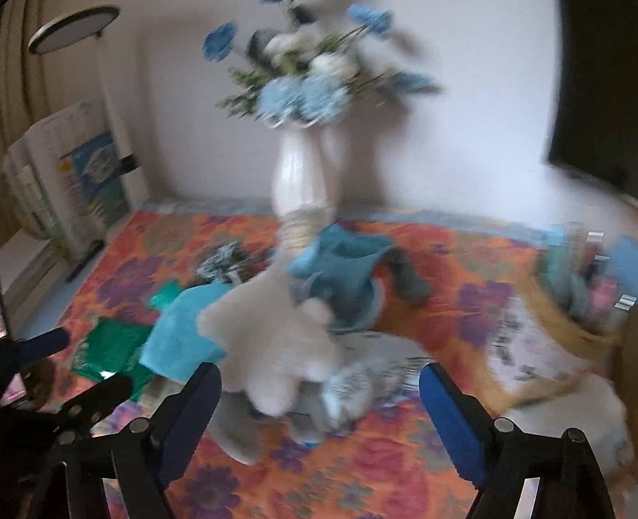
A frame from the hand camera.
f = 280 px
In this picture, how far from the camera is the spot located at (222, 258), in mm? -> Around 322 mm.
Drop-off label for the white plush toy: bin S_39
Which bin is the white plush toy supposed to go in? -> The white plush toy should go in bin S_39.
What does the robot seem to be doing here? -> It seems to be picking up or sorting a pile of soft items on a table.
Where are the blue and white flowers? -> The blue and white flowers are in the white vase at the back of the table.
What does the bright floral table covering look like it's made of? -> Printed fabric
